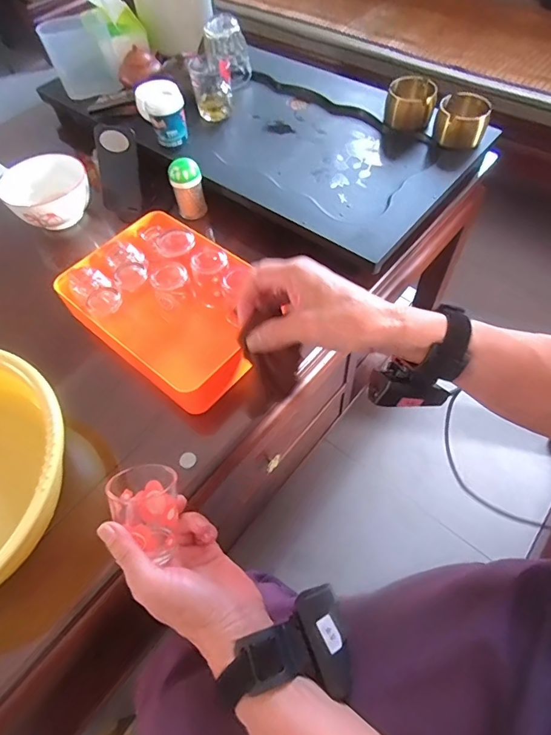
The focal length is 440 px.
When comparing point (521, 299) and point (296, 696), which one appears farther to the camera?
point (521, 299)

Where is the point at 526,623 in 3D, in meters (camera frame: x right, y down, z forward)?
(0.193, 0.197, 0.339)

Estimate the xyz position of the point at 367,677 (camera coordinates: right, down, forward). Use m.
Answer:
(0.069, 0.233, 0.332)

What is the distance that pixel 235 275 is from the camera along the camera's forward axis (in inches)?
22.81

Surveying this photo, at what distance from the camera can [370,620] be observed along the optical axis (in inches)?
13.82

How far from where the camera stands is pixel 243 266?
576mm

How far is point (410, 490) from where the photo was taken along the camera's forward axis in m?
0.992

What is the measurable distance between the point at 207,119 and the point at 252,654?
806 mm

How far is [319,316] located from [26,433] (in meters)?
0.393

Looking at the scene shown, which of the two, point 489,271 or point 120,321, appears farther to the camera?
point 489,271

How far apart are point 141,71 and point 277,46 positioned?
774 millimetres

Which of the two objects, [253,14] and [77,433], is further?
[253,14]

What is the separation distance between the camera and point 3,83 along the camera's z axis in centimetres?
204.0

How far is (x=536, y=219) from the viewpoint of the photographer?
4.184 ft

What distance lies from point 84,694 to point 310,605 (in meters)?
0.753

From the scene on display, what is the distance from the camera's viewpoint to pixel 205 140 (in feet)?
2.460

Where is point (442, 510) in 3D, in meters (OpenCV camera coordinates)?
(0.367, 0.314, 0.966)

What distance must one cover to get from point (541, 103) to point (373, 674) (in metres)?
1.266

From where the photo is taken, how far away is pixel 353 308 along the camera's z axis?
34.1cm

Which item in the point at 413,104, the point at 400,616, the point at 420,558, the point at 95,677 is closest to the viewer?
the point at 400,616

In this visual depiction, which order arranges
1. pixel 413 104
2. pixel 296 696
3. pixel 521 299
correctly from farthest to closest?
pixel 521 299, pixel 413 104, pixel 296 696

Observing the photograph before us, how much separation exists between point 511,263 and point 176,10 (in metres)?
1.049

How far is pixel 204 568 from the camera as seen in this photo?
14.98 inches
